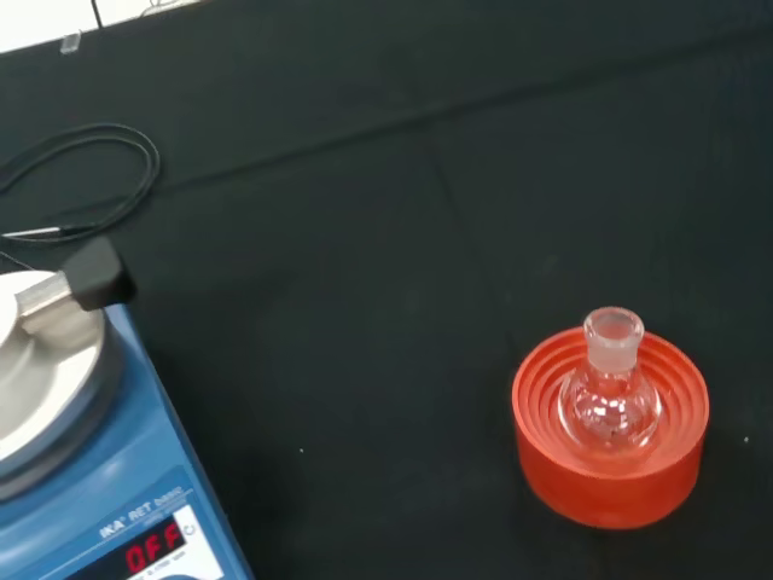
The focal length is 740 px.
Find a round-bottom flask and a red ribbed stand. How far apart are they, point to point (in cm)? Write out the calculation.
Round-bottom flask: pixel (611, 402), depth ~ 36.0 cm
Red ribbed stand: pixel (611, 454), depth ~ 35.9 cm
Offset across the image ~ 2.5 cm
Depth offset = 36.0 - 35.9 = 0.1 cm
Straight-line distance = sqrt(offset across the image**2 + depth offset**2) = sqrt(2.5**2 + 0.1**2) = 2.5 cm
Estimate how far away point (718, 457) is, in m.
0.393
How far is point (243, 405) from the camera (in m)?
0.467
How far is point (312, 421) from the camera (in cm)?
45.1
